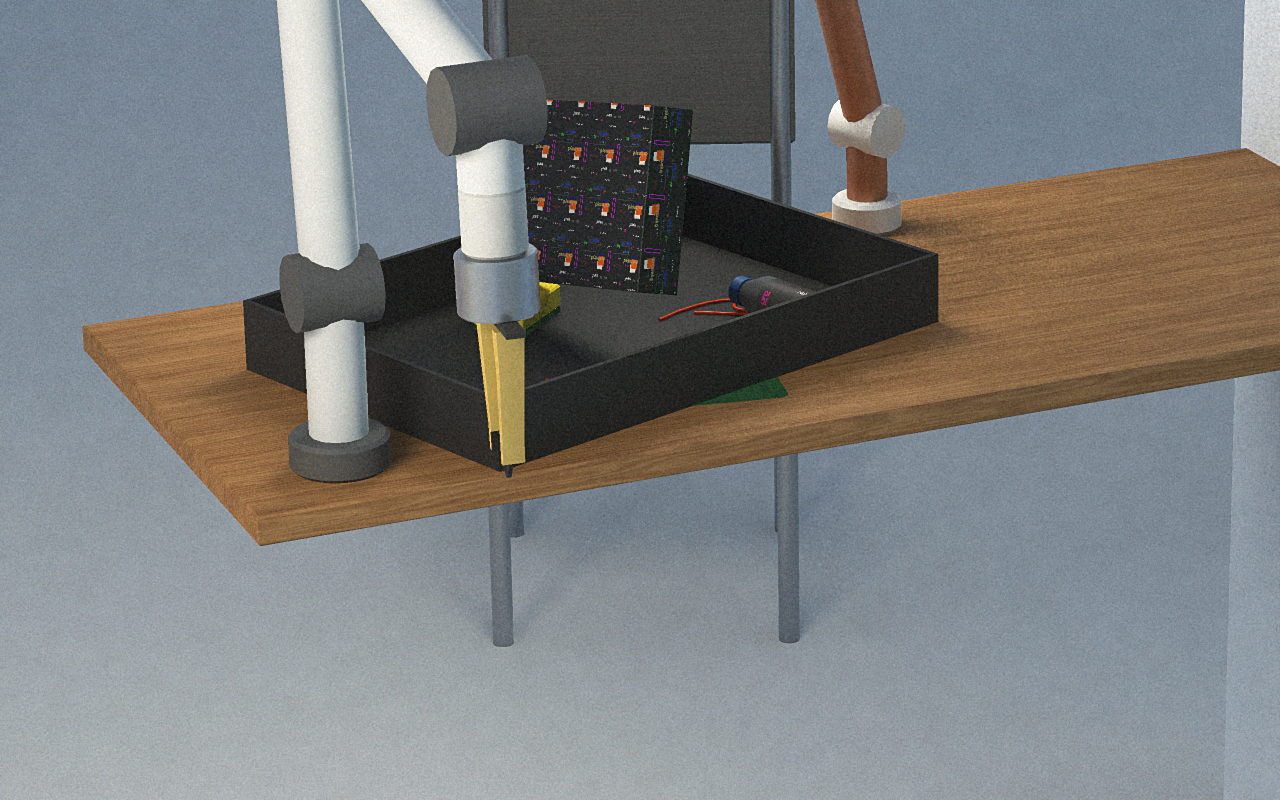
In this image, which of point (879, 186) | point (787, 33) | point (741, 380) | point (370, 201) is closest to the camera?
point (741, 380)

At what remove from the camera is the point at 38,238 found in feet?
25.544

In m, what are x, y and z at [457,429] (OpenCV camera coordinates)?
(-0.177, 0.029, 4.503)

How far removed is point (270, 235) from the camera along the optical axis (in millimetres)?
7776

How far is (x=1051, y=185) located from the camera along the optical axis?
17.248 feet

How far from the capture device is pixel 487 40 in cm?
627.1

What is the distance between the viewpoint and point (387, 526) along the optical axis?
21.532ft

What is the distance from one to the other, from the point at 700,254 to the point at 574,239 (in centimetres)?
33.0

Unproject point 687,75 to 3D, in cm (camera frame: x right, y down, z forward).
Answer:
(6.4, -43.9, 628.5)

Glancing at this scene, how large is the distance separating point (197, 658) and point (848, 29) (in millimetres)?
1584

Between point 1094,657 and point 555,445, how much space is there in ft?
5.720

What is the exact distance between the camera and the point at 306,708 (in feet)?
19.650

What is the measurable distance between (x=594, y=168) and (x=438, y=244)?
9.21 inches

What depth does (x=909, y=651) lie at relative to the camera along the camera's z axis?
6.119 metres

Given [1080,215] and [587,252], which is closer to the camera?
[587,252]

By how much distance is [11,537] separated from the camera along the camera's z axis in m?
6.553

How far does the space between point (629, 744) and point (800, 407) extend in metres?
1.334

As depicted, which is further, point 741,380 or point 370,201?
point 370,201

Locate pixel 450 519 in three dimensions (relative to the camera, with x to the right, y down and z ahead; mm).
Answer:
(-269, 169, 6583)

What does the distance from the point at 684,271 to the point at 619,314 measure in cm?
15.0

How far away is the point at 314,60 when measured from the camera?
4345mm

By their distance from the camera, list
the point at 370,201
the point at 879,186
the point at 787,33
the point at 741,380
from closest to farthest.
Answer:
the point at 741,380 → the point at 879,186 → the point at 787,33 → the point at 370,201

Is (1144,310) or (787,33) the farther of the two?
(787,33)
